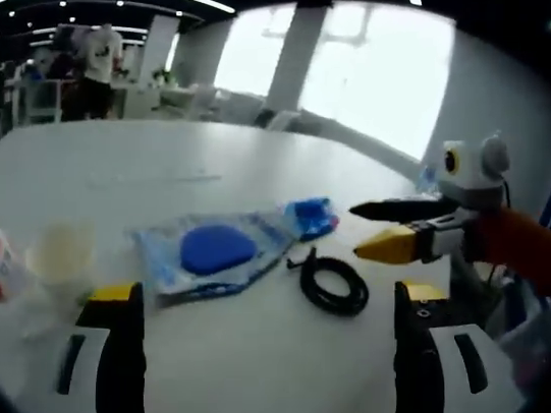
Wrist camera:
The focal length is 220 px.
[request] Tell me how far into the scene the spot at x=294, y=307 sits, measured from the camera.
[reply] 0.243 m or so.
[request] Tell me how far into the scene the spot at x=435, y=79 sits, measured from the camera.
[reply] 1.452 m or so.
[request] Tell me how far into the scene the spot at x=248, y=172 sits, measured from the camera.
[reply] 0.575 m or so.
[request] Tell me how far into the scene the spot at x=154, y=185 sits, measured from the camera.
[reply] 0.372 m or so.
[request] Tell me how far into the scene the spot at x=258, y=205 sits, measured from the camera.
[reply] 0.434 m or so.
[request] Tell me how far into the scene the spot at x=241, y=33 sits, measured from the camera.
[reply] 3.159 m or so.
